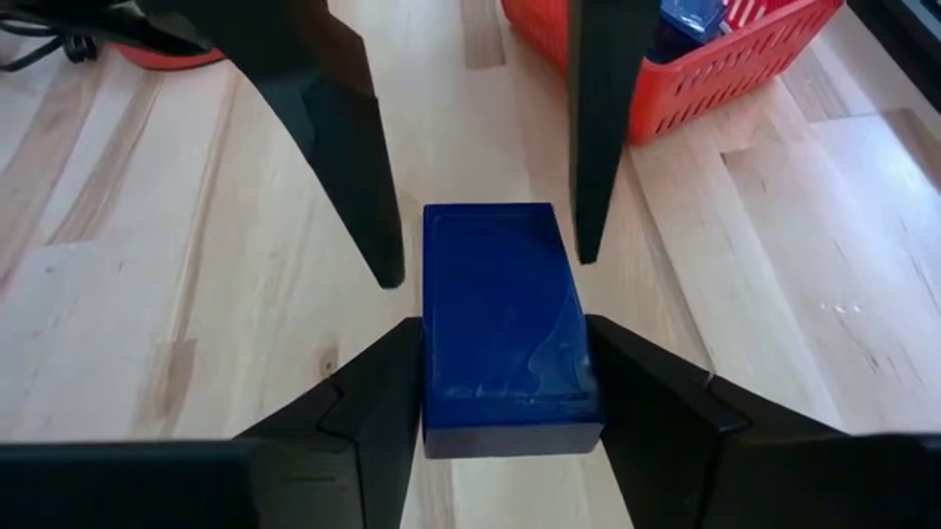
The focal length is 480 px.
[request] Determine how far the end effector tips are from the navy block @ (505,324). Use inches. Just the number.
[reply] 0.5
